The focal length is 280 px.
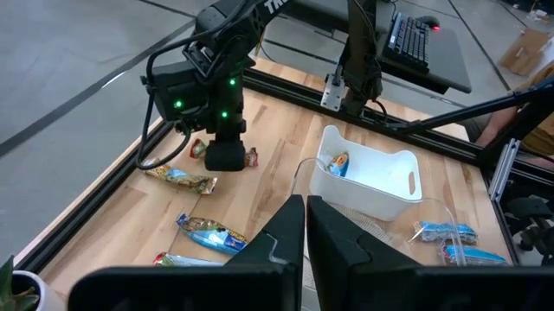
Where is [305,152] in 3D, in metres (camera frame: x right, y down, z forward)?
(0.057, -0.013, 0.622)

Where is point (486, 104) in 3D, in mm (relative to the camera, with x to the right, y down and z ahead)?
(462, -121, 620)

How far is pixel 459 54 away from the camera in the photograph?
108.6cm

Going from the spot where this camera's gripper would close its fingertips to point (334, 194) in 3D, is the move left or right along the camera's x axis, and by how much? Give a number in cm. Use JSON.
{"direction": "right", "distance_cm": 9.2}

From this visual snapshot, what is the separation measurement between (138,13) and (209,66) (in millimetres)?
3034

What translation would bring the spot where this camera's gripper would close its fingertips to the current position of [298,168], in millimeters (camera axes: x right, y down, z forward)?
(29, 1, 472)

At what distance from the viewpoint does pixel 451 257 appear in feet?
1.607

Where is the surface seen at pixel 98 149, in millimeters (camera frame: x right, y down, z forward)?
(-1014, -52, 1557)

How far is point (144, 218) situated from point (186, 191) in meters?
0.079

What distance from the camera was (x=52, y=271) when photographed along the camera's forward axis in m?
0.364

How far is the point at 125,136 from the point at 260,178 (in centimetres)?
142.5

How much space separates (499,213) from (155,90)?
72.7 cm

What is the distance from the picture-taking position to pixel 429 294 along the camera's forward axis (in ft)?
0.116

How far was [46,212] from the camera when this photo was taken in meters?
1.254

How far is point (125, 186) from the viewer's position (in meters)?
0.471

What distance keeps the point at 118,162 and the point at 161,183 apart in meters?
0.083

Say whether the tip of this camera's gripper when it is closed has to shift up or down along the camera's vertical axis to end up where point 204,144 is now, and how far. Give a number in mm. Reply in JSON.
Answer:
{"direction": "up", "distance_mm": 46}

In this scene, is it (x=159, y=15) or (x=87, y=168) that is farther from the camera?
(x=159, y=15)

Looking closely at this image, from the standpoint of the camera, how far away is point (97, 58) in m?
2.132

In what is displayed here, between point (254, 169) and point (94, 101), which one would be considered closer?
point (254, 169)

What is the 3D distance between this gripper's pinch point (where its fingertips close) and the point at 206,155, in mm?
351

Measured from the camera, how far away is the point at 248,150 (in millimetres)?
589

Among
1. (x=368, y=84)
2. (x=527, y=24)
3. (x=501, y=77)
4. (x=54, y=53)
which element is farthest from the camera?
(x=527, y=24)

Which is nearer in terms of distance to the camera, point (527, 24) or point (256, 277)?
point (256, 277)

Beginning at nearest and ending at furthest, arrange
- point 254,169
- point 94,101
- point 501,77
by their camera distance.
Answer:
1. point 254,169
2. point 94,101
3. point 501,77

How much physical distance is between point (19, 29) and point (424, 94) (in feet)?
11.290

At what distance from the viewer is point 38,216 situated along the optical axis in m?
1.238
